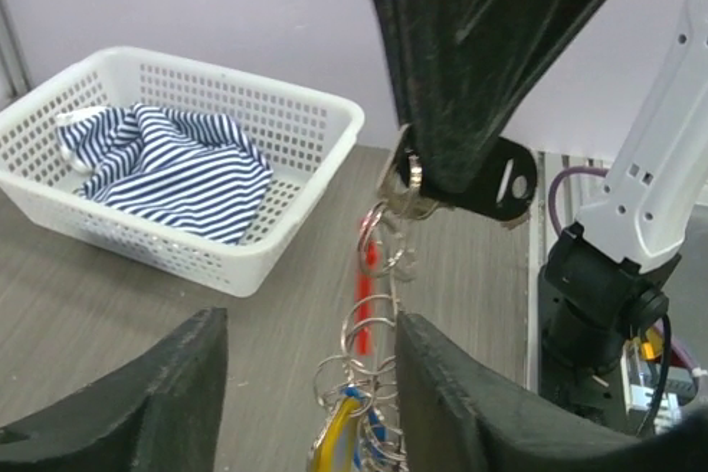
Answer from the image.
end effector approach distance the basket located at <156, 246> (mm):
288
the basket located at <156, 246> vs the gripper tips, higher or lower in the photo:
higher
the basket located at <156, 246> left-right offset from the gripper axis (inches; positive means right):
-6
